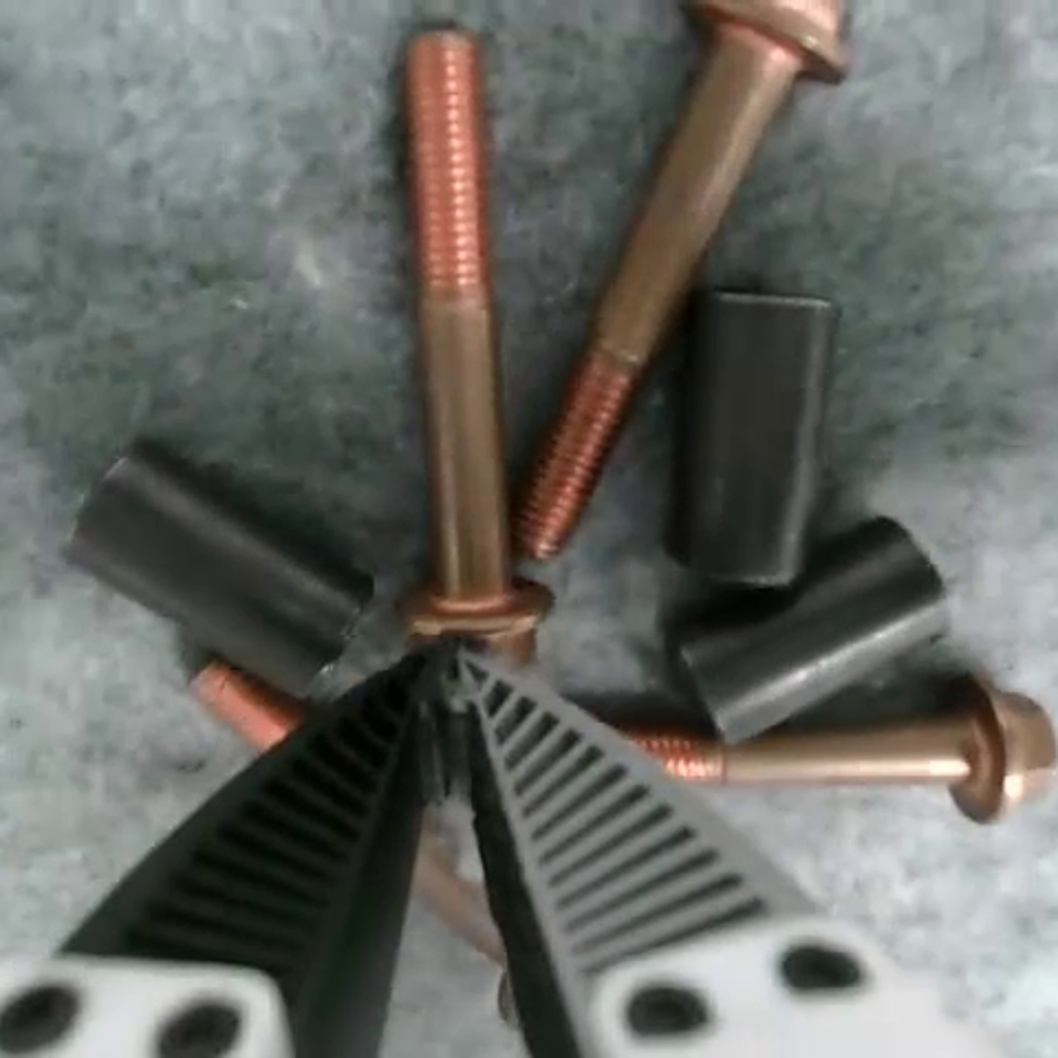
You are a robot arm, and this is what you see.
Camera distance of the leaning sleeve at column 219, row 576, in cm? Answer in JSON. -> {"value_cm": 12.4}
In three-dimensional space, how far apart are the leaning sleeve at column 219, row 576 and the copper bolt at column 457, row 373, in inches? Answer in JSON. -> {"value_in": 1.5}
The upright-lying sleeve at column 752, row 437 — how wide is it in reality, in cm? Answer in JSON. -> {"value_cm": 1.7}
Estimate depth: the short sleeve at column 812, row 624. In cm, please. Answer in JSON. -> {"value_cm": 13.0}
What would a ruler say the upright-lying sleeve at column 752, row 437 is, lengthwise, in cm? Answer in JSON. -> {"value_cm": 3.5}
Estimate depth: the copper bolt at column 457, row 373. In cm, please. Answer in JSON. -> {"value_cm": 12.0}
